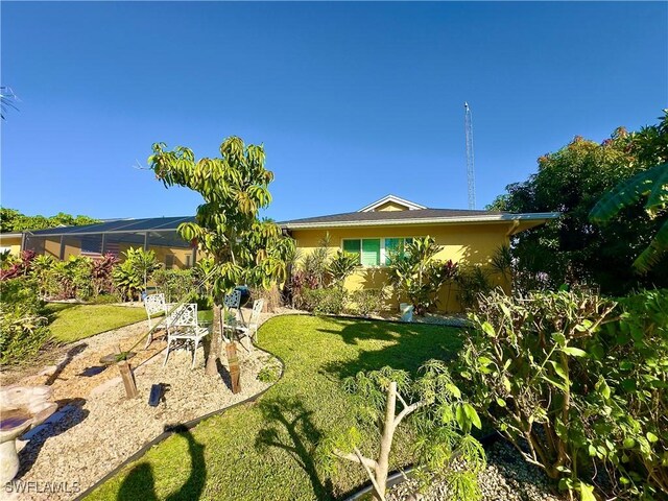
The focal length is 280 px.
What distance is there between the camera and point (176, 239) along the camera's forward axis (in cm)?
1405

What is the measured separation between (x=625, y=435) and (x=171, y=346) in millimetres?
7803

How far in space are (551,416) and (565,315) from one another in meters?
1.09

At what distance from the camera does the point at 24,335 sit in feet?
20.5

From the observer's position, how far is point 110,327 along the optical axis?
28.4ft

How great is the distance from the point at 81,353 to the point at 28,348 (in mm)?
916

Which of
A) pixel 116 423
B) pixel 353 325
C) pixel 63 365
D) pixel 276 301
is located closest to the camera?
pixel 116 423

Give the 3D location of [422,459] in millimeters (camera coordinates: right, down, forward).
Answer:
(680, 1613, 2146)

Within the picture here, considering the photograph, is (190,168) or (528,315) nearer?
(528,315)

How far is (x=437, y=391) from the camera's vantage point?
2.24 m

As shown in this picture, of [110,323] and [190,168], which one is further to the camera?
[110,323]

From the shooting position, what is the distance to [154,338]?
7453 millimetres

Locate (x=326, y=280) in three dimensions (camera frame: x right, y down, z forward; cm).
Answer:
(-35, 134, 1252)

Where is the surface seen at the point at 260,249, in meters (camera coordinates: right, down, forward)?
(-1.35, -0.01, 5.11)

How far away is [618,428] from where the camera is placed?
1885 mm

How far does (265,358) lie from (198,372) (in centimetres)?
133

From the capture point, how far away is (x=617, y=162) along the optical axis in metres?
11.5

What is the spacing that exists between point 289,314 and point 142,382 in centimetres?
585

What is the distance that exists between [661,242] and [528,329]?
2.84 metres

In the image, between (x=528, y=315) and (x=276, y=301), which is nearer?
(x=528, y=315)

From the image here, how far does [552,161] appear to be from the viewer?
1436 centimetres

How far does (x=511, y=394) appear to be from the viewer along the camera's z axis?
94.0 inches

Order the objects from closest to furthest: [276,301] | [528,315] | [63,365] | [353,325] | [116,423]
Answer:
[528,315], [116,423], [63,365], [353,325], [276,301]
